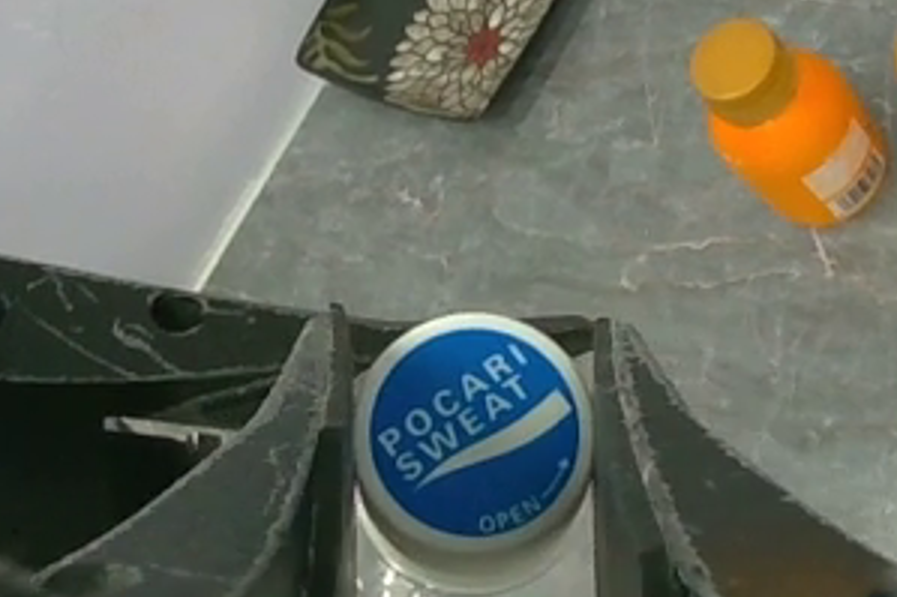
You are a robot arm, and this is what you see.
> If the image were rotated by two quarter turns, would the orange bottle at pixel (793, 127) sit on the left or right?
left
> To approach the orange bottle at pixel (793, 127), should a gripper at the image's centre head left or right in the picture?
right
